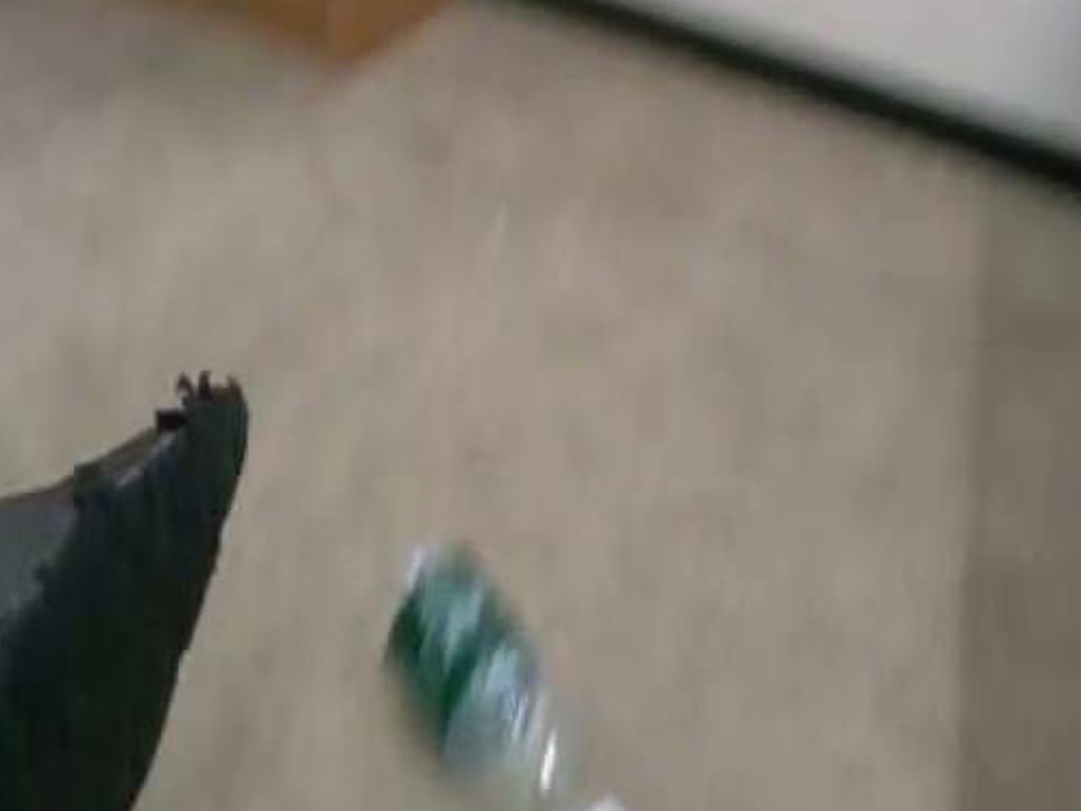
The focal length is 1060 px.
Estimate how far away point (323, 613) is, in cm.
60.6
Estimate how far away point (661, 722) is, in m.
0.595
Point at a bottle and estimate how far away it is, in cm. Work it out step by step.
Location: (504, 720)
Edges: (446, 766), (550, 708)
Apparent size = √((550 − 446)² + (766 − 708)²) = 119 px
Real size ≈ 5.8 cm
Depth = focal length × real size ÷ apparent size = 1060 × 5.8 ÷ 119 = 51.7 cm
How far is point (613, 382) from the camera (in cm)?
81.9
